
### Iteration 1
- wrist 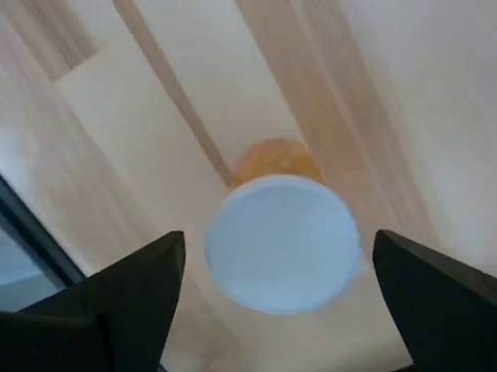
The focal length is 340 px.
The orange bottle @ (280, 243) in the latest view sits 9.8 centimetres from the camera.
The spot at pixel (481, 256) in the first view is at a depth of 16.8 centimetres.

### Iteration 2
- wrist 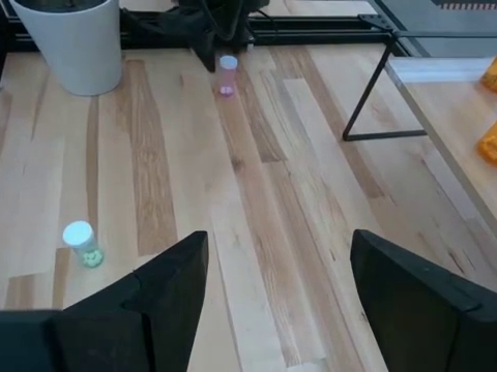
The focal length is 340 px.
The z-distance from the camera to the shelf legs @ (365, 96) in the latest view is 46.6 centimetres.

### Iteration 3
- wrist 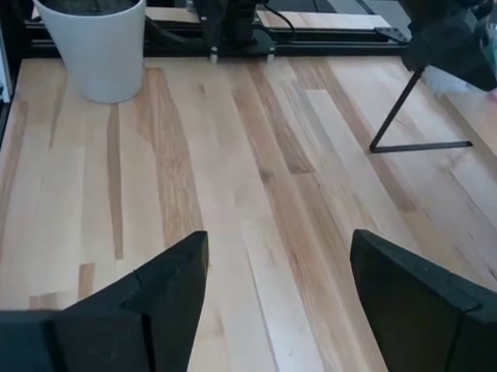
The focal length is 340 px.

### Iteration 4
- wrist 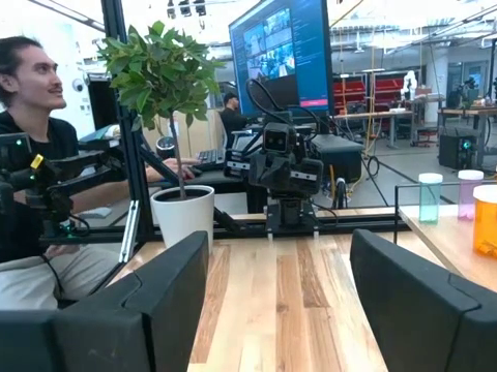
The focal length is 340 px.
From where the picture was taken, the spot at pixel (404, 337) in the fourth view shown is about 7.6 centimetres away.
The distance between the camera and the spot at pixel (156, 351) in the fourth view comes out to 6.3 centimetres.
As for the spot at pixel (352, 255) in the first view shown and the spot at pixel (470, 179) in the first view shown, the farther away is the spot at pixel (470, 179) in the first view shown.
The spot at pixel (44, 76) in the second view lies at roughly 53.0 centimetres from the camera.
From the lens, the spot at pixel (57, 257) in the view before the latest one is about 34.5 centimetres away.
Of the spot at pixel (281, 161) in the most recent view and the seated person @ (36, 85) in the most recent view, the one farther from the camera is the seated person @ (36, 85) in the most recent view.
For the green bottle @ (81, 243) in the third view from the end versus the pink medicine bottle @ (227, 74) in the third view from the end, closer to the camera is the green bottle.
